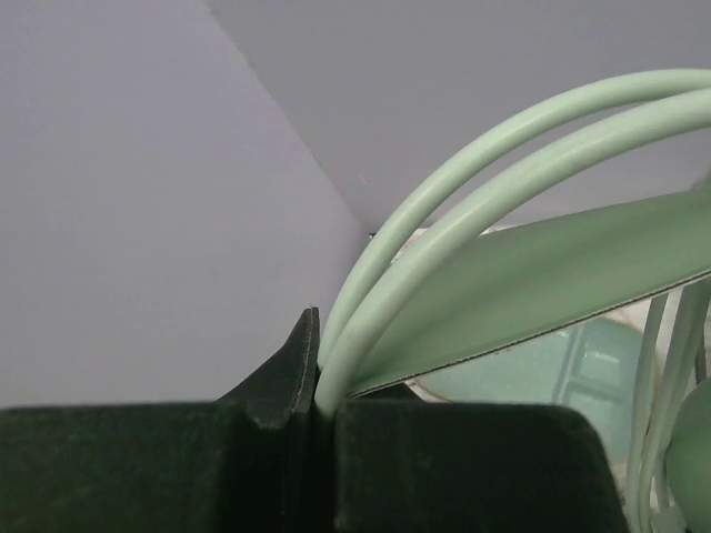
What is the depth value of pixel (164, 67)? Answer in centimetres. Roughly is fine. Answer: About 32 centimetres
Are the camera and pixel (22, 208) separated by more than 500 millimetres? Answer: Nope
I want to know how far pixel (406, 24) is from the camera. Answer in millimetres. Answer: About 340 millimetres
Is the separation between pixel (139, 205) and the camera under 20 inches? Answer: Yep
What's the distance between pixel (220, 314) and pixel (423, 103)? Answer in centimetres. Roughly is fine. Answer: About 27 centimetres
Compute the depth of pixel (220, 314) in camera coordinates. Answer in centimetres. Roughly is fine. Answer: About 38 centimetres
